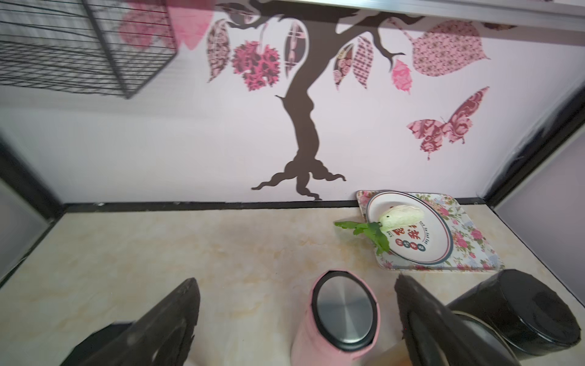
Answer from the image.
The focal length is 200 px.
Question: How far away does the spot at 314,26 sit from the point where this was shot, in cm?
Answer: 33.3cm.

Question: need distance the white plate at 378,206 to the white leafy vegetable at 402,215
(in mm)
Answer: 71mm.

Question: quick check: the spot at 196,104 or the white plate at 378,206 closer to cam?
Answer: The spot at 196,104.

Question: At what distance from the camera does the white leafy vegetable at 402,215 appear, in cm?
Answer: 47.5cm.

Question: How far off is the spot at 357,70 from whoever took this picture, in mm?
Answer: 387mm.

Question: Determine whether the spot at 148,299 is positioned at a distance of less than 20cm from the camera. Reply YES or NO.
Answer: NO.

